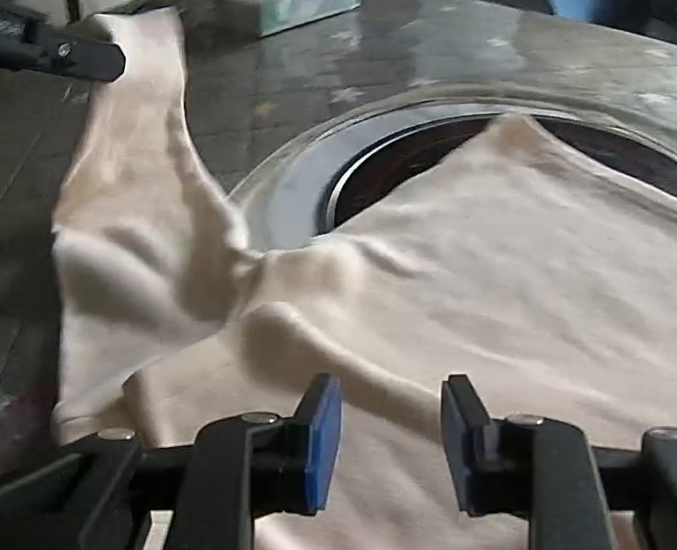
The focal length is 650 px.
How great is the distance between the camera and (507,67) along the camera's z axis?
505mm

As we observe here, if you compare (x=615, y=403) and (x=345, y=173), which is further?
(x=345, y=173)

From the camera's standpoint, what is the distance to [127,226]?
330 millimetres

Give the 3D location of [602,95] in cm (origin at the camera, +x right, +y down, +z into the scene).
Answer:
(20.1, -13.6, 45.6)

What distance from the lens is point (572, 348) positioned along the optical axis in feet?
0.846

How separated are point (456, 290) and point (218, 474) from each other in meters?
0.223

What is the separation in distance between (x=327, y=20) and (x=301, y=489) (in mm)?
593

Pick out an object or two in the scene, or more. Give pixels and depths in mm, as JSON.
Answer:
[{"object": "cream shirt", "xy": [565, 292], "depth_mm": 286}]

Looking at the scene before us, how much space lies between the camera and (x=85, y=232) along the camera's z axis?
0.328 metres

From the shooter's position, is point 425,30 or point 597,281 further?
point 425,30

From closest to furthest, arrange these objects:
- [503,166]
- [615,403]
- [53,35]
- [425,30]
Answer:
[53,35] → [615,403] → [503,166] → [425,30]

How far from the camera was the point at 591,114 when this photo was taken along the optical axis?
1.425 feet

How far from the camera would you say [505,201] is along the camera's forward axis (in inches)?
13.70

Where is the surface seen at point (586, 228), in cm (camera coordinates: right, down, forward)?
(12.9, -2.4, 32.4)

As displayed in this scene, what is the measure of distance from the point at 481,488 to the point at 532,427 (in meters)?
0.013

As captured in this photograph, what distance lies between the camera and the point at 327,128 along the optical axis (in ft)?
1.402

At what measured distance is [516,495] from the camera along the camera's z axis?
9.5 cm
